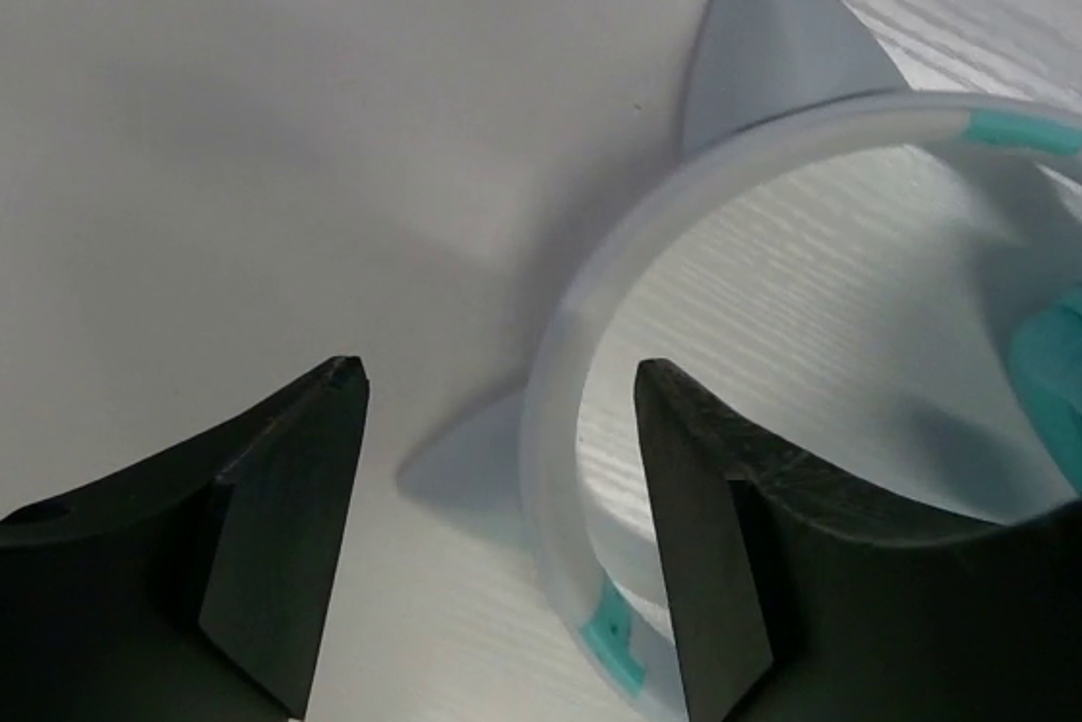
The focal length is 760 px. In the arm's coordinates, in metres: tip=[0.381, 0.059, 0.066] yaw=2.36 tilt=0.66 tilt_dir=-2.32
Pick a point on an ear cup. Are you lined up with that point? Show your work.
Ear cup: pixel (1073, 357)
Going straight down, the gripper lands at: (509, 304)
Error right in the image ≈ 0.133 m
Error up in the image ≈ -0.006 m
Image right, in the arm's axes = (cos(yaw), sin(yaw)) = (cos(2.36), sin(2.36)) = (-0.710, 0.704)
Image up, in the arm's axes = (-sin(yaw), cos(yaw)) = (-0.704, -0.710)
Move = error right × image right + error up × image up = 0.133 × (-0.710, 0.704) + (-0.006) × (-0.704, -0.710) = (-0.090, 0.098) m
Goal = tip + move = (0.381, 0.059) + (-0.090, 0.098) = (0.291, 0.157) m
Length of the move = √((-0.090)² + 0.098²) = 0.133 m
Lined up (within 0.02 m)? 0.133 ≥ 0.02, so no
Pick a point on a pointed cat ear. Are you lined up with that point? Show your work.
Pointed cat ear: pixel (781, 51)
Going straight down, the gripper lands at: (509, 304)
Error right in the image ≈ 0.066 m
Error up in the image ≈ 0.064 m
Image right, in the arm's axes = (cos(yaw), sin(yaw)) = (cos(2.36), sin(2.36)) = (-0.710, 0.704)
Image up, in the arm's axes = (-sin(yaw), cos(yaw)) = (-0.704, -0.710)
Move = error right × image right + error up × image up = 0.066 × (-0.710, 0.704) + 0.064 × (-0.704, -0.710) = (-0.092, 0.001) m
Goal = tip + move = (0.381, 0.059) + (-0.092, 0.001) = (0.289, 0.060) m
Length of the move = √((-0.092)² + 0.001²) = 0.092 m
Lined up (within 0.02 m)? 0.092 ≥ 0.02, so no
